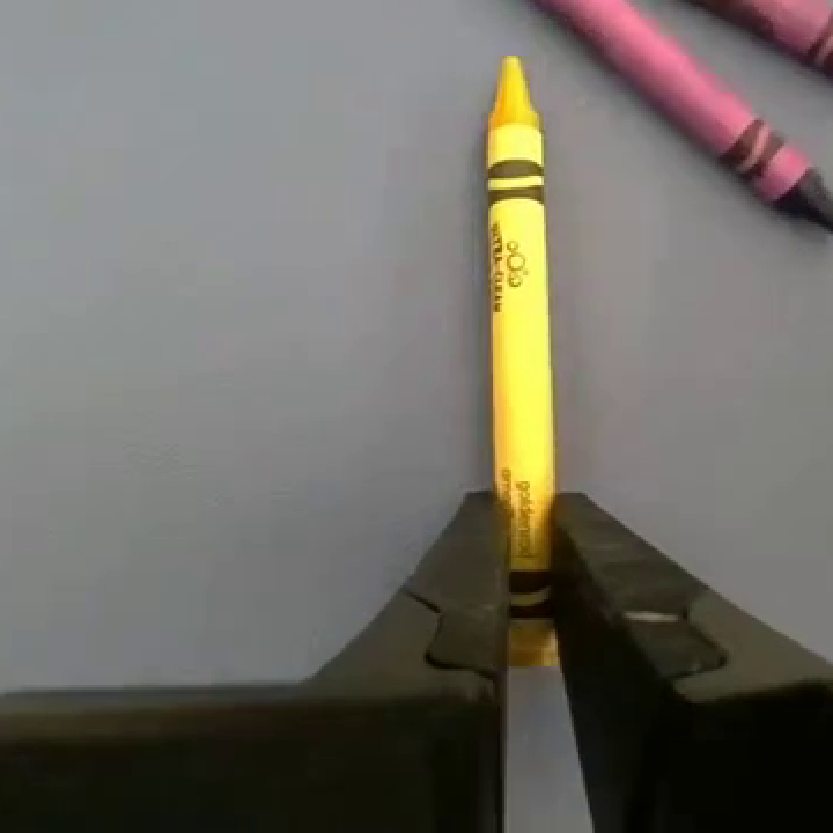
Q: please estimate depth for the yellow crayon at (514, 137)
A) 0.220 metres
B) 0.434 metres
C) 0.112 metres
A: C
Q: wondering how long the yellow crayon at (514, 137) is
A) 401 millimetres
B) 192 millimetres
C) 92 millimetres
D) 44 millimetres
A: C
